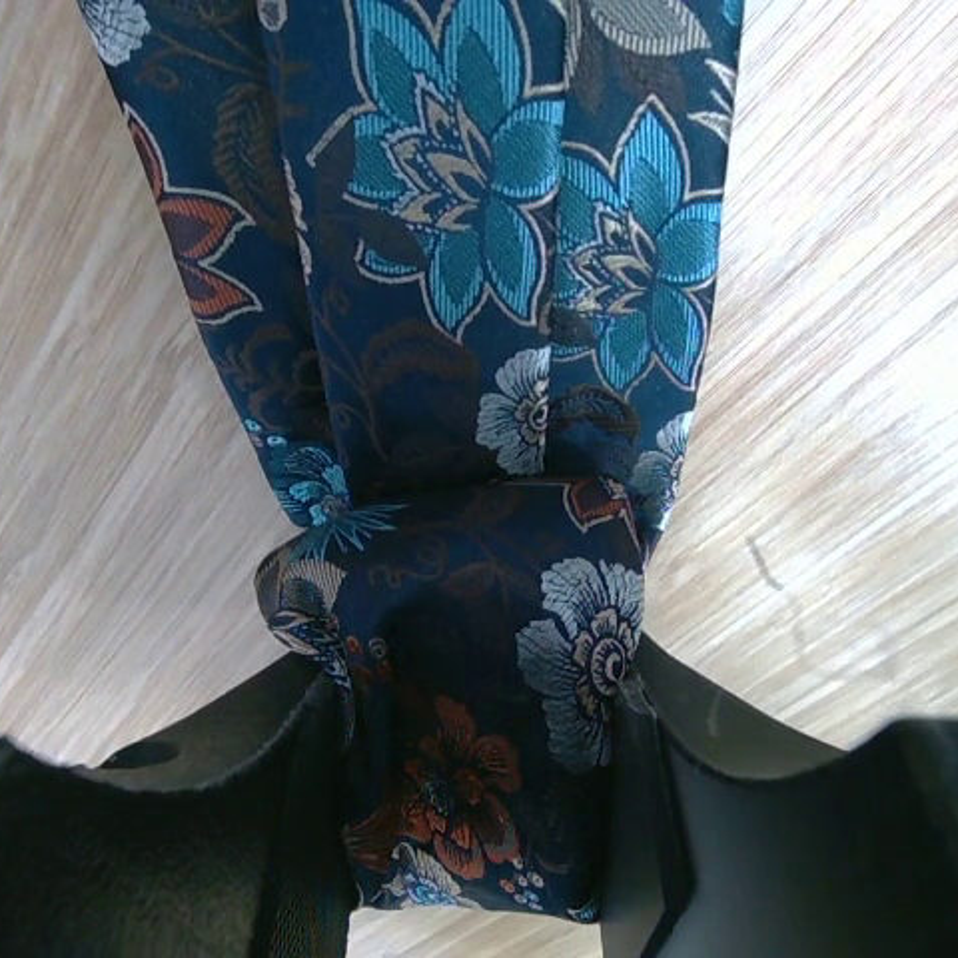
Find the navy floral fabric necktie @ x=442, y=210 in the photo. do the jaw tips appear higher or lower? lower
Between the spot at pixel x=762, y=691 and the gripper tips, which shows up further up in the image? the gripper tips
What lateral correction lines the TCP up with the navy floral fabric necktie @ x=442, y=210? left: 4 millimeters
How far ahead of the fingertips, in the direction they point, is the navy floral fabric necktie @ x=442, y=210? around 10 millimeters
